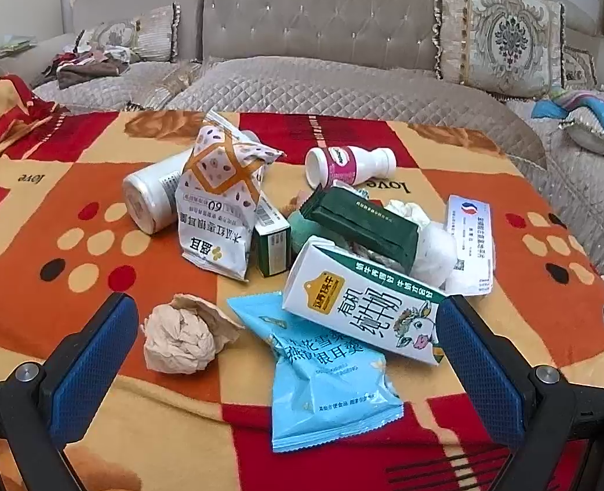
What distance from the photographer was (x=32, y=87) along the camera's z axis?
1161 millimetres

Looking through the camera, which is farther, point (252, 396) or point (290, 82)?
point (290, 82)

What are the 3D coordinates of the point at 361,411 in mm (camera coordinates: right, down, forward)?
(36, 102, 200)

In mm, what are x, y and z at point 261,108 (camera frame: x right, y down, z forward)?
(-130, -438, 1079)

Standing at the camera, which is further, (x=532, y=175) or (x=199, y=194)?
(x=532, y=175)

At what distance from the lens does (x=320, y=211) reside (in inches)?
10.34

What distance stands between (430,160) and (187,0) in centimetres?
158.4

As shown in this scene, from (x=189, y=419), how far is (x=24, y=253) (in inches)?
10.44

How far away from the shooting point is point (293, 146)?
1.687 feet

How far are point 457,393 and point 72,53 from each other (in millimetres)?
1804

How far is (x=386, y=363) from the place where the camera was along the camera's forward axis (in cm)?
25.1

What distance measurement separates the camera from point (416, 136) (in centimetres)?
56.8

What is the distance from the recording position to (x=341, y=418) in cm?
19.4

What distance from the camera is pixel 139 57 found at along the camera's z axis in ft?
4.535

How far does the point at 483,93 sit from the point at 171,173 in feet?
4.613

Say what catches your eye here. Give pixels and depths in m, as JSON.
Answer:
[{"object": "milk carton", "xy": [365, 309], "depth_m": 0.223}, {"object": "blue snack packet", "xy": [327, 379], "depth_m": 0.204}, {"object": "loose crumpled paper ball", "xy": [179, 338], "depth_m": 0.215}]

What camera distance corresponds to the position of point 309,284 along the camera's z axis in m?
0.222

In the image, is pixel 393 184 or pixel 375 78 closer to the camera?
pixel 393 184
